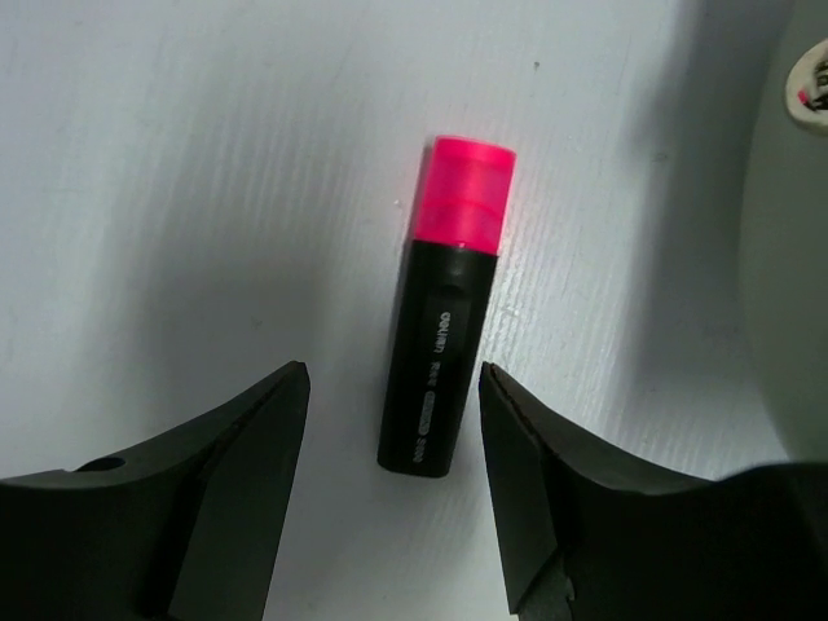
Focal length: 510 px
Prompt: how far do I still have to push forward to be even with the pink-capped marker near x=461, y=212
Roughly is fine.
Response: 4 centimeters

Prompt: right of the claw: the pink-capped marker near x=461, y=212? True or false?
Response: true

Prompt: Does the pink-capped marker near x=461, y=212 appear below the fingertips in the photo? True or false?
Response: false

